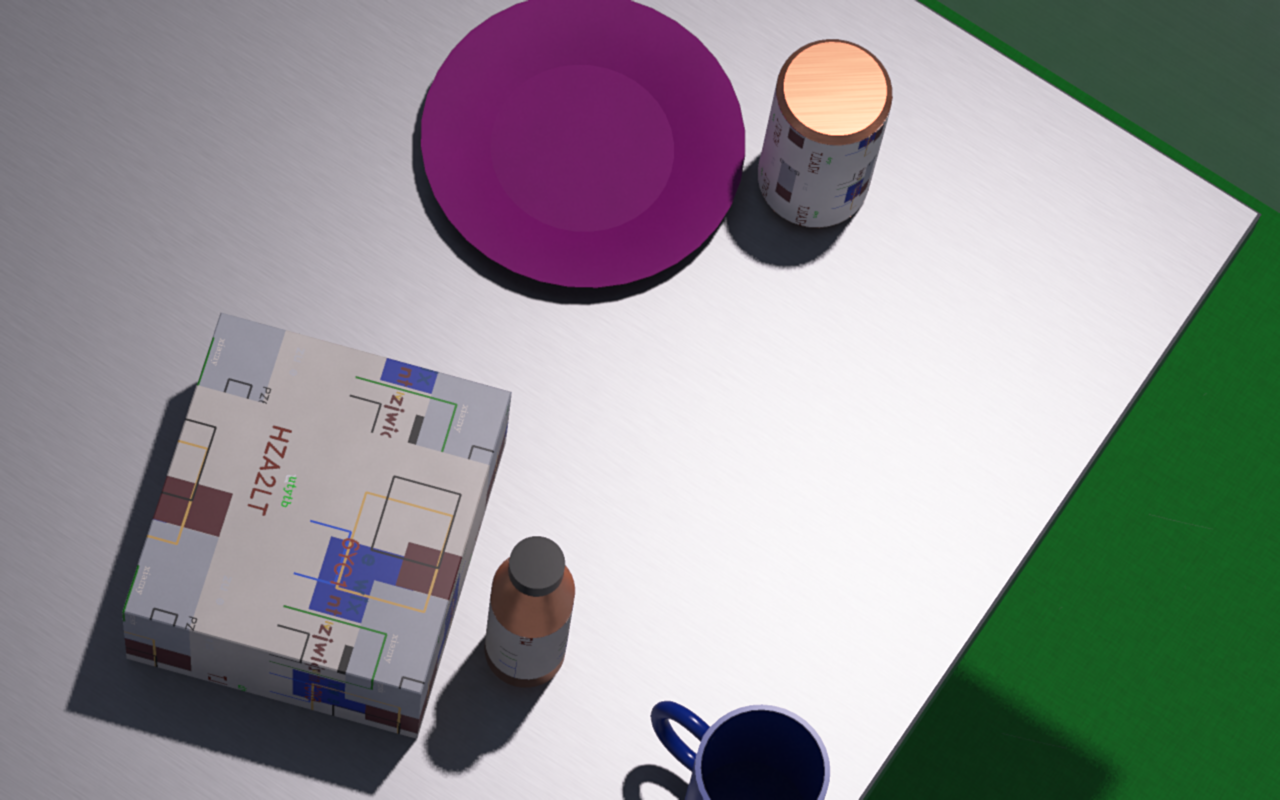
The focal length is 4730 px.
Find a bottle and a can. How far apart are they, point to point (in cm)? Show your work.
Bottle: at (529, 613), depth ≈ 254.0 cm
Can: at (824, 132), depth ≈ 264.7 cm
Difference across the image ≈ 31.0 cm
Depth difference = 264.7 − 254.0 = 10.7 cm
Total distance = √(difference across the image² + depth difference²) = √(31.0² + 10.7²) = 32.8 cm
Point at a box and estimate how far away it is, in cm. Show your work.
Location: (316, 525)
Edges: (264, 695), (366, 352)
Size in pixels = √((366 − 264)² + (695 − 352)²) = 358 px
Physical size ≈ 19.8 cm
Depth = focal length × physical size / size in pixels = 4730 × 19.8 / 358 = 261.6 cm
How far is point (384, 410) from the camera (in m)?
2.61
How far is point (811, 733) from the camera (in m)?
2.54
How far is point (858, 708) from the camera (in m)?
2.65
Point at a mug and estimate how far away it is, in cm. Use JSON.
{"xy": [747, 753], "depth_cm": 261.6}
